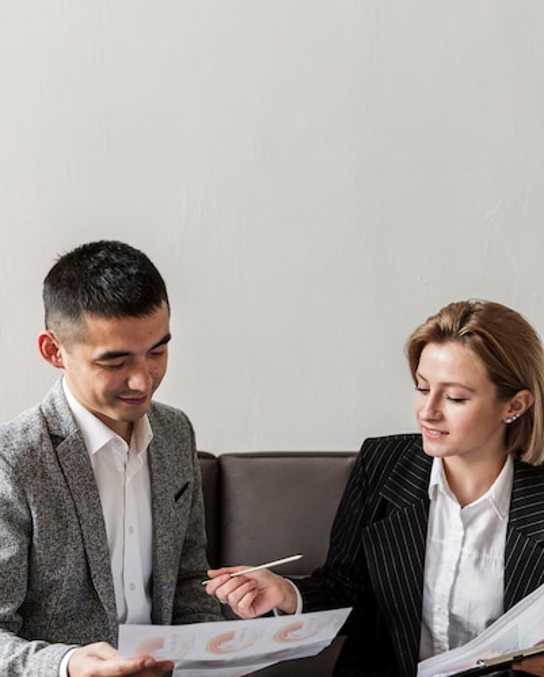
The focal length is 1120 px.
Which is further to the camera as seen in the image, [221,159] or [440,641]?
[221,159]

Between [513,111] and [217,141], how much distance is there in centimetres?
66

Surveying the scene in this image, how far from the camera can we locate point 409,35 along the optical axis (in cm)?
247

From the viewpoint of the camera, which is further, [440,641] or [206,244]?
[206,244]

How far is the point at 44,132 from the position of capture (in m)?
2.42

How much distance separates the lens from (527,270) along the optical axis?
8.32 ft

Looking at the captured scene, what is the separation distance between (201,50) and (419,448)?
1.01 meters

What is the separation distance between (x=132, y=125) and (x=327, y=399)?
749 mm

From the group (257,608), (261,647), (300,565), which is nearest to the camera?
(261,647)

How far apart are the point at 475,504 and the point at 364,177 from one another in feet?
2.85

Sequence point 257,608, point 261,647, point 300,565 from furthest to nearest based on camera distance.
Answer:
1. point 300,565
2. point 257,608
3. point 261,647

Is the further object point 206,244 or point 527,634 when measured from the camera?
point 206,244

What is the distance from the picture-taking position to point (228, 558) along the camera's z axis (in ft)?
7.45

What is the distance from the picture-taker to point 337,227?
8.20 ft

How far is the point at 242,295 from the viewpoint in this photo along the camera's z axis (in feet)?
8.21

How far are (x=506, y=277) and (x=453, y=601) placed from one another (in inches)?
35.2

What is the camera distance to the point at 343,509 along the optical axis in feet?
6.70

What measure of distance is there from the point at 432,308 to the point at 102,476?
40.9 inches

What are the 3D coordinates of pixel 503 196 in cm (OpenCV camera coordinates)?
(52, -32, 252)

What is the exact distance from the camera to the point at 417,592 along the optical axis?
6.25 ft

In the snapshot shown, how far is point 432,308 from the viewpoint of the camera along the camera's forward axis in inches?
99.7

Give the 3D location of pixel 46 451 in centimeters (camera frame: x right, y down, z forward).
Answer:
(-34, 17, 168)

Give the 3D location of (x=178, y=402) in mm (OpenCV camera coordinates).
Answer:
(-212, 144, 2519)
